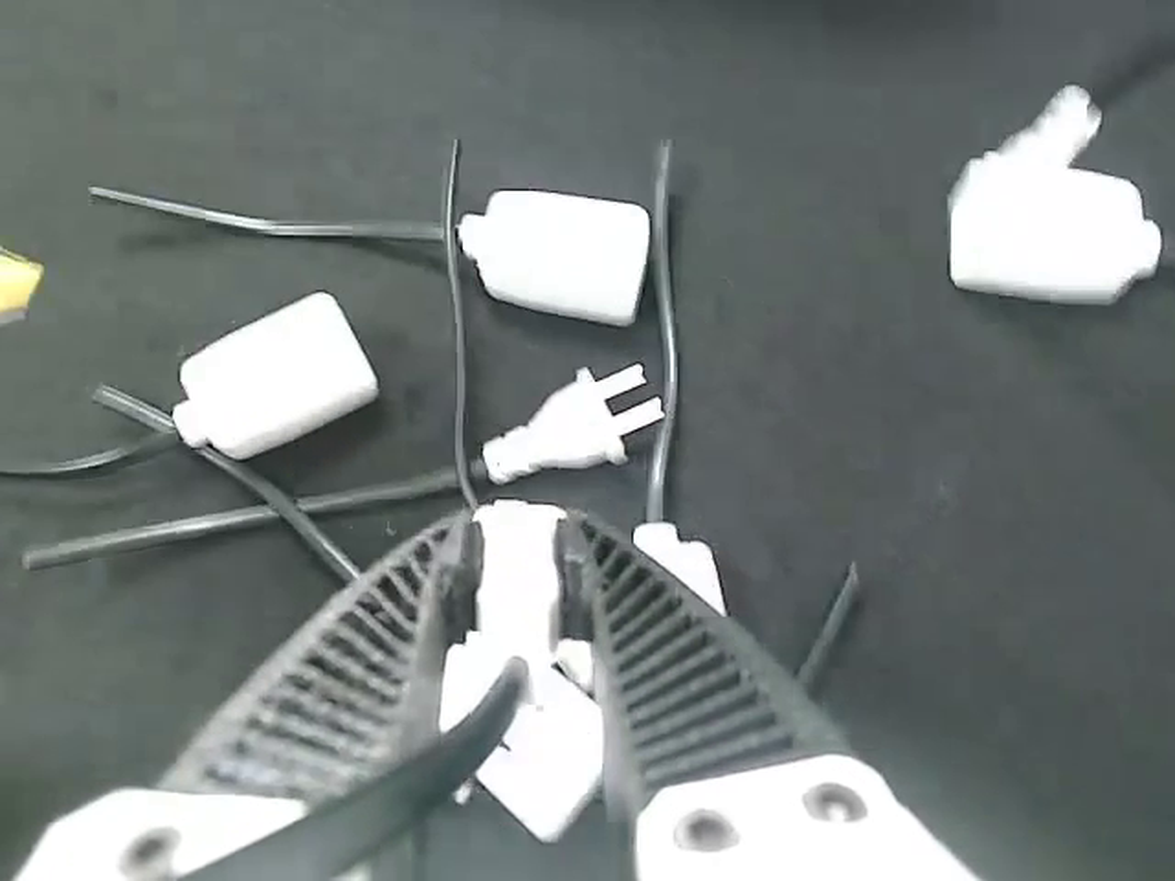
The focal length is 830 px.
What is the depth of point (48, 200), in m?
0.303
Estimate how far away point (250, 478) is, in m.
0.248
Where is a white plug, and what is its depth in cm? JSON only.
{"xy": [573, 432], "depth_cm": 23.8}
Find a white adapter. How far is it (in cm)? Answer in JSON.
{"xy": [290, 371], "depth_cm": 24.0}
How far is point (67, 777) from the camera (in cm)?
22.1
